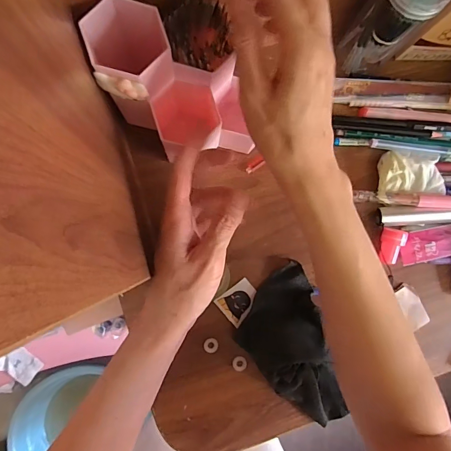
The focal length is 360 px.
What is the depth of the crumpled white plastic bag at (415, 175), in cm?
38.1
